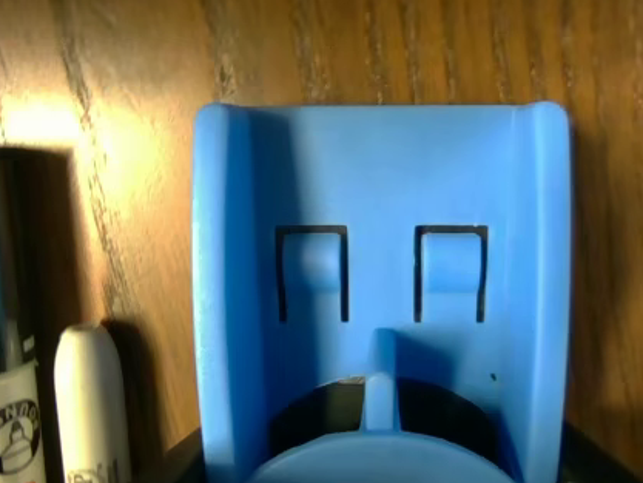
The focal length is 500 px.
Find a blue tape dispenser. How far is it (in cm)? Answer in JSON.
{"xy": [381, 213], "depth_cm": 7.8}
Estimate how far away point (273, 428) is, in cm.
8.2
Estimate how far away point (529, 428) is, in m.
0.071
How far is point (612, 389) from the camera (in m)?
0.095
